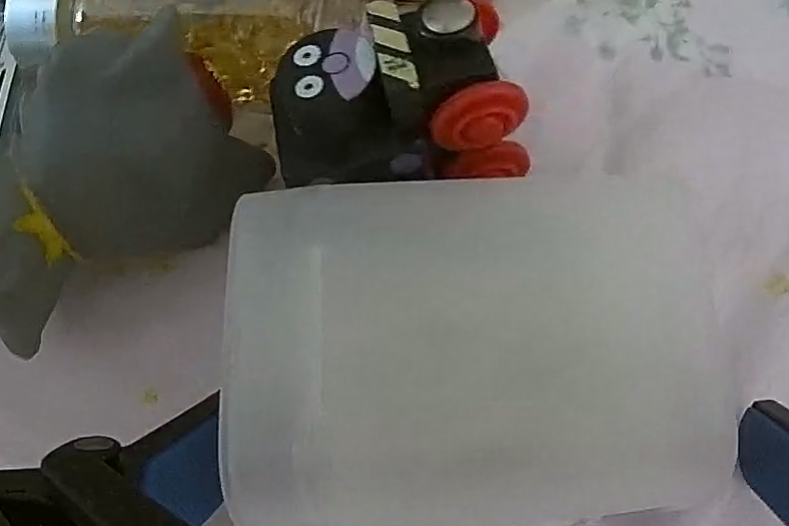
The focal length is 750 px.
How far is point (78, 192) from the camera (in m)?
0.132
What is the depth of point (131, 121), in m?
0.132
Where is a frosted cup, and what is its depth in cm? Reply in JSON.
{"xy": [466, 352], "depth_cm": 11.8}
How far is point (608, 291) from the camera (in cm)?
12.5
